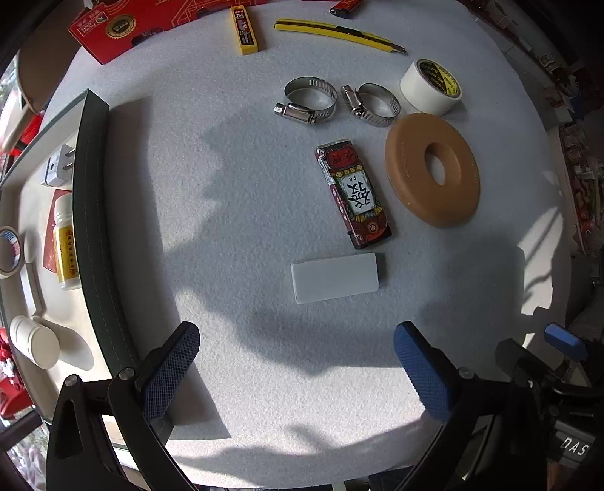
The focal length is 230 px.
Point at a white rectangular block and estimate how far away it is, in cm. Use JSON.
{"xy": [317, 280], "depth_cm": 15.1}
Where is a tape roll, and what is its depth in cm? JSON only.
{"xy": [429, 85], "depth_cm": 13.0}
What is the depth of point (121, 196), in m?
0.149
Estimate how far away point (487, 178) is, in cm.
16.7
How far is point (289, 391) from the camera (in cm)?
15.8
